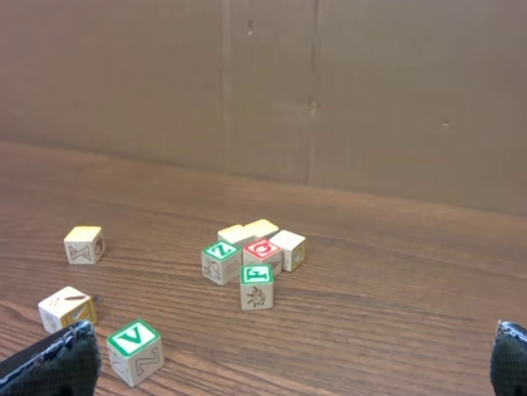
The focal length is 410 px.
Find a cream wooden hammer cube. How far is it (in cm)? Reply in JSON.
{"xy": [136, 341], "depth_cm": 30.4}
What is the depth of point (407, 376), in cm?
31.8
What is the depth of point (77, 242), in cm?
43.1
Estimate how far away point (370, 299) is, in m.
0.403
